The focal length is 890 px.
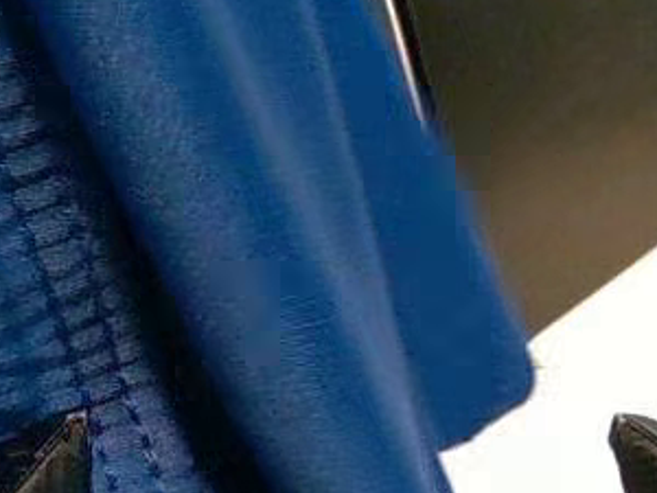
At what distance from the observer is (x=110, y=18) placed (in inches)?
3.84

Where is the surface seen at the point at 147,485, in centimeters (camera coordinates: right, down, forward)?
(-2.2, 2.8, 10.3)

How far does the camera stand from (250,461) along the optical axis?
0.367 feet

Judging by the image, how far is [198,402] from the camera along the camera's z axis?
11.0 cm

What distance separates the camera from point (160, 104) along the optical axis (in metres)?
0.102

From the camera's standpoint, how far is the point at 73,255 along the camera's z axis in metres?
0.106

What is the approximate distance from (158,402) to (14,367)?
0.018 m

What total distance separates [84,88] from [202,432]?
0.044 m

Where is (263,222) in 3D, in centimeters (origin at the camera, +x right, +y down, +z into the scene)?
(-0.8, -0.3, 11.0)

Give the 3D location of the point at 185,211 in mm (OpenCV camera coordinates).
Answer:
(-17, -4, 107)

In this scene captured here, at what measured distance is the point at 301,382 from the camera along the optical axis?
0.112 meters

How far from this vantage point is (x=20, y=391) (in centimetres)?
9.9

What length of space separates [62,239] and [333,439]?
0.138ft

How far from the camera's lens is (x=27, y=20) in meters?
0.096

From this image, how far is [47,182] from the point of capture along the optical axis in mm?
102
